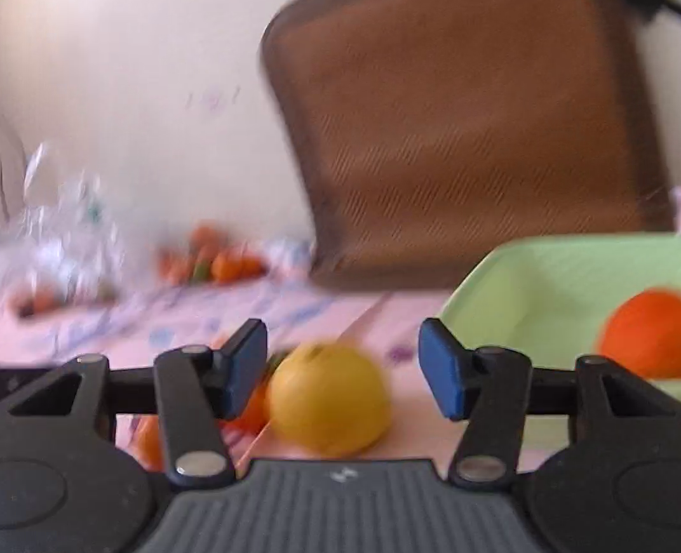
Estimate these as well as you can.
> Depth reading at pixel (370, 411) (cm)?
21
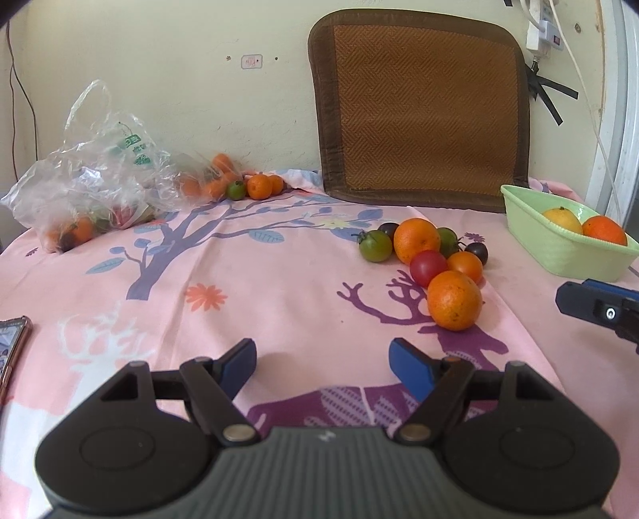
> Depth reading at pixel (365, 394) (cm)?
14
